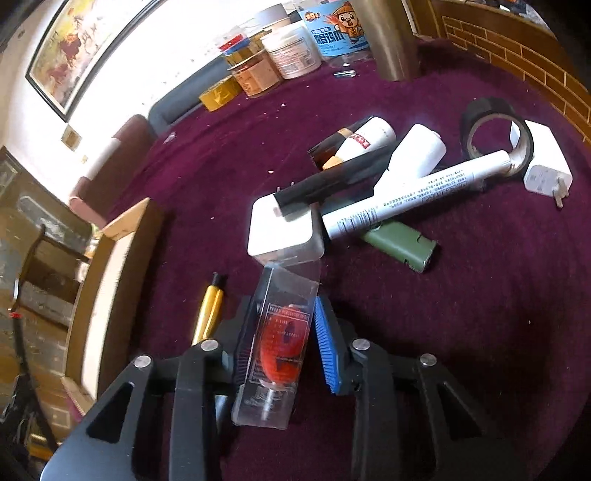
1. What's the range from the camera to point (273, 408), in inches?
Estimated at 3 in.
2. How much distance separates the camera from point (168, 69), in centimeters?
Depth: 116 cm.
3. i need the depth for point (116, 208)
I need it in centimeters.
Around 49 cm.
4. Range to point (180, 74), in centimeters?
Around 122 cm.
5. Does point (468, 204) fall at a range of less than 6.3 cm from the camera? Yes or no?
No.
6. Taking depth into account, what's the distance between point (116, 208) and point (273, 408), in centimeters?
My estimate is 63 cm.
